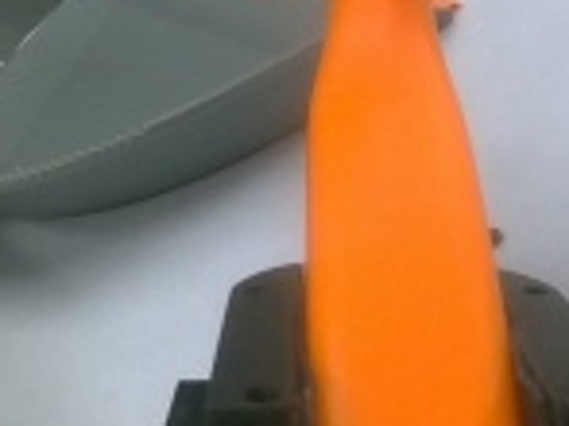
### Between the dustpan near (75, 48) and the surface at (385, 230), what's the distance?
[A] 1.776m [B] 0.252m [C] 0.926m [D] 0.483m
B

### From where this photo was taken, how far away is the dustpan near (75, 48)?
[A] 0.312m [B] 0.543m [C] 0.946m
A

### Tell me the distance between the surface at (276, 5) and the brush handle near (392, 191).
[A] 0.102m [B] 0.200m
B

